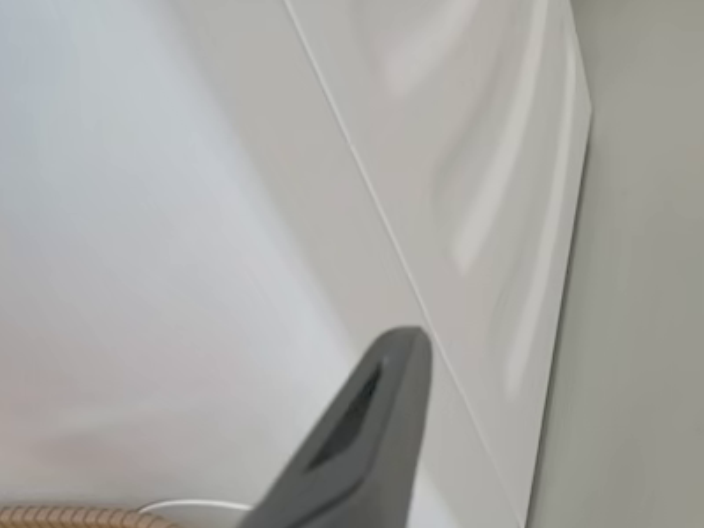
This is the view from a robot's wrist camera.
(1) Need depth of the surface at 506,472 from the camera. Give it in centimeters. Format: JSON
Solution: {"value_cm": 42.4}
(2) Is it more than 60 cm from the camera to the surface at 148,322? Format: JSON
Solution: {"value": false}
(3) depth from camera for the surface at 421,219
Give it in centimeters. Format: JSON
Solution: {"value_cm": 34.2}
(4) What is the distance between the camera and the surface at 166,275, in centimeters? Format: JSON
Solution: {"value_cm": 28.3}
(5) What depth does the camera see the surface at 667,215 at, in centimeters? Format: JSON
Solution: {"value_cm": 58.0}
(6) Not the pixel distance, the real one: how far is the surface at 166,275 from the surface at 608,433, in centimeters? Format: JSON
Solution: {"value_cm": 29.6}
